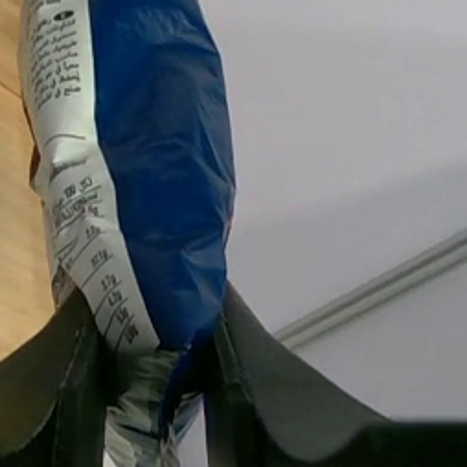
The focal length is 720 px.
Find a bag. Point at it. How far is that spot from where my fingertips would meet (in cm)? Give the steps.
Where the fingertips would meet: at (160, 289), depth ~ 14.9 cm
Bag: at (120, 59), depth ~ 11.6 cm
Ahead = object depth - fingertip depth = 11.6 - 14.9 = -3.3 cm
Right of the fingertips ~ -0.6 cm
Down from the fingertips ~ -4.1 cm
Total distance = sqrt(ahead**2 + right**2 + down**2) = sqrt((-3.3)**2 + (-0.6)**2 + (-4.1)**2) = 5.3 cm
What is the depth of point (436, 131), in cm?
78.4
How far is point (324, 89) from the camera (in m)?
0.699
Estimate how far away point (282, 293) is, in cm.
98.4
